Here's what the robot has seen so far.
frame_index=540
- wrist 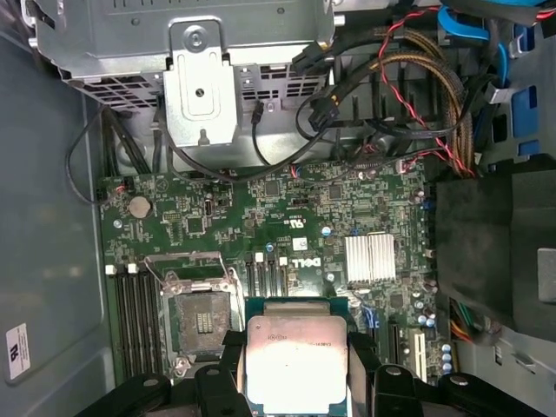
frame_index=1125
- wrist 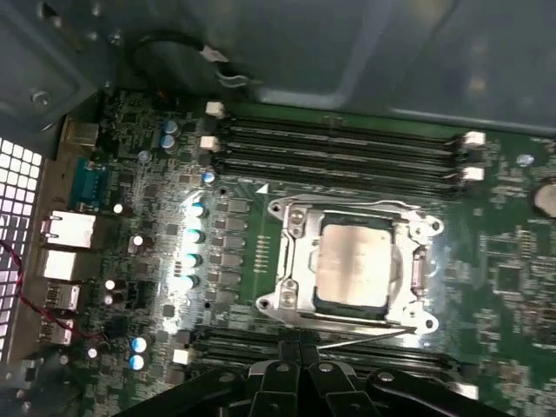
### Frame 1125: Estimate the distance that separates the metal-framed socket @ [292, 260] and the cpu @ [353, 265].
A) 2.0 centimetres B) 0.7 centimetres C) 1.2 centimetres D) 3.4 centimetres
D

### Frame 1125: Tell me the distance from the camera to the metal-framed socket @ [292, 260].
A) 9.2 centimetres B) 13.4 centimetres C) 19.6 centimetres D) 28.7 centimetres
C

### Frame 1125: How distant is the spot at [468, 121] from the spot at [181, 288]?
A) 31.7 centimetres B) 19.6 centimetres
B

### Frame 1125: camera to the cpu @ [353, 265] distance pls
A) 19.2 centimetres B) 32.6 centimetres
A

